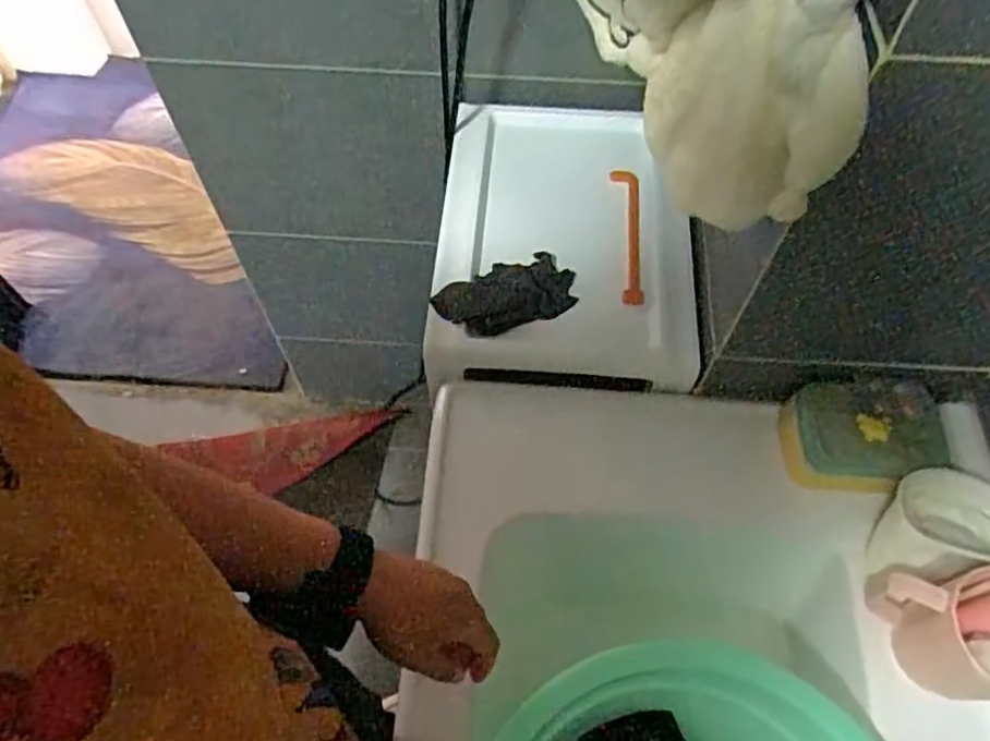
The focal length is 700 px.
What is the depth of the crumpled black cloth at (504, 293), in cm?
67.6
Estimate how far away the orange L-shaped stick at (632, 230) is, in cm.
72.4
